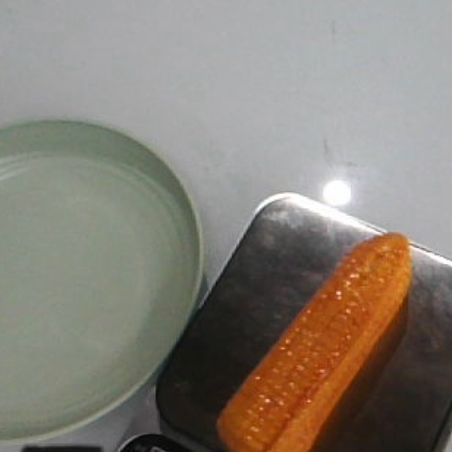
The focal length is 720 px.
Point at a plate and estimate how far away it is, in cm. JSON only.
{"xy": [27, 292], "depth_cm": 42.5}
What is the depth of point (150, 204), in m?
0.435
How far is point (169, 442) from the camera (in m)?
0.367
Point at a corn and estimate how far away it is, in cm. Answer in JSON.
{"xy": [270, 423], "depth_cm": 31.4}
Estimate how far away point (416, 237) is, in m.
0.424
